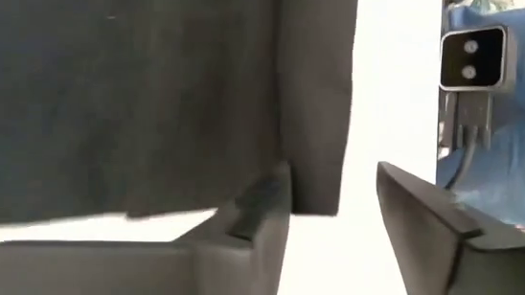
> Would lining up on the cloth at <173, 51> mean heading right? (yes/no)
No.
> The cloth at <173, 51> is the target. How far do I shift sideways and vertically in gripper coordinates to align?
Move the gripper 6.1 cm to the left and 4.2 cm up.
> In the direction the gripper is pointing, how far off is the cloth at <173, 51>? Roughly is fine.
1 inch.
